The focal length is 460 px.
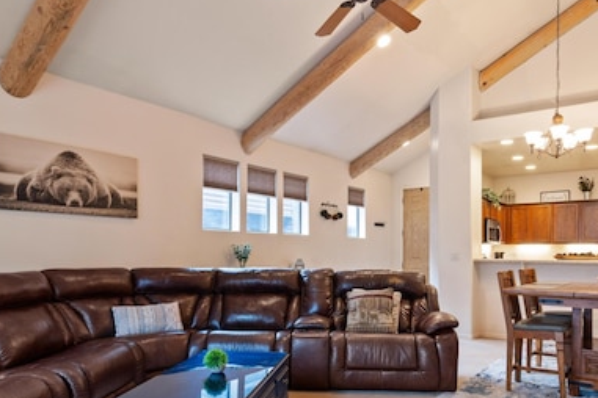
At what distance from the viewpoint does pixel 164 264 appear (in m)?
5.67

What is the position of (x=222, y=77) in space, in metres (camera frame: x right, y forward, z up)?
(-0.87, 5.53, 1.40)

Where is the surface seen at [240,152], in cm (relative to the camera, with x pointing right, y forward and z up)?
(-81, 677, 65)

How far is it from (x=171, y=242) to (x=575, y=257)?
586cm

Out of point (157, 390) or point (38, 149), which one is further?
point (38, 149)

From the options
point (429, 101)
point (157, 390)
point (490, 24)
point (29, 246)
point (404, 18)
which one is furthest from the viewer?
point (429, 101)

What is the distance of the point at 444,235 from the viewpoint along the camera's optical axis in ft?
19.8

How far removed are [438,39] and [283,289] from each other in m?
3.51

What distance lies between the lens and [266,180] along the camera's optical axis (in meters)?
7.22

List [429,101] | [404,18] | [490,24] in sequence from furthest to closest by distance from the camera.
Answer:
[429,101] > [490,24] > [404,18]

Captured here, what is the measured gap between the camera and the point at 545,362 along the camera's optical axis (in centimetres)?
444

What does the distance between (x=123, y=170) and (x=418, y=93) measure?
4133 mm

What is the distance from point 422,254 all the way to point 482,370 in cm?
540

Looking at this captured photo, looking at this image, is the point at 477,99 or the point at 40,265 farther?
the point at 477,99

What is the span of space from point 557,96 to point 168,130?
15.8 ft

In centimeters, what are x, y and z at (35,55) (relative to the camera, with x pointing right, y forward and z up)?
(-217, 411, 119)

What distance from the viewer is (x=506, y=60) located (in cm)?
599

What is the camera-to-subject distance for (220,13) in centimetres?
461

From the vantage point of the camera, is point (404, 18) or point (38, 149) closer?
point (404, 18)

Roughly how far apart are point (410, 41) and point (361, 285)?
3.08 m

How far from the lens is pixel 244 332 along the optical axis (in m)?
3.98

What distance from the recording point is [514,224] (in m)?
7.86

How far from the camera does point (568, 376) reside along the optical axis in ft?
11.3
